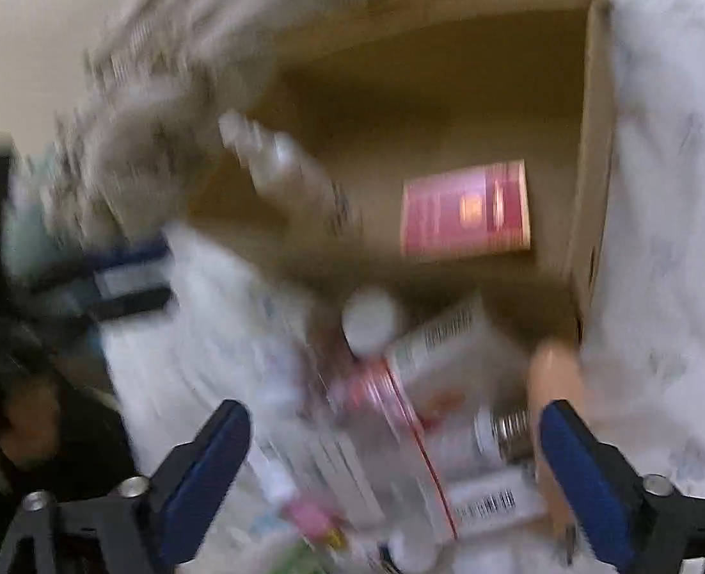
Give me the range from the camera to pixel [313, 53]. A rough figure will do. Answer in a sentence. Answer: Pixel [313, 53] has a depth from the camera of 12 inches.
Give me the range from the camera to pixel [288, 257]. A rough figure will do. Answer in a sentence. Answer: Pixel [288, 257] has a depth from the camera of 10 inches.
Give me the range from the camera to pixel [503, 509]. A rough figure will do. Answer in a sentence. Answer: Pixel [503, 509] has a depth from the camera of 6 inches.
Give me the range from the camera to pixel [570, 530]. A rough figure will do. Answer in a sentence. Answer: Pixel [570, 530] has a depth from the camera of 6 inches.
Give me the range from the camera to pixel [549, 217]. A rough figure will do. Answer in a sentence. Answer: Pixel [549, 217] has a depth from the camera of 9 inches.
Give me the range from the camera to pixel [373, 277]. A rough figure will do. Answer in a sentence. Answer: Pixel [373, 277] has a depth from the camera of 9 inches.
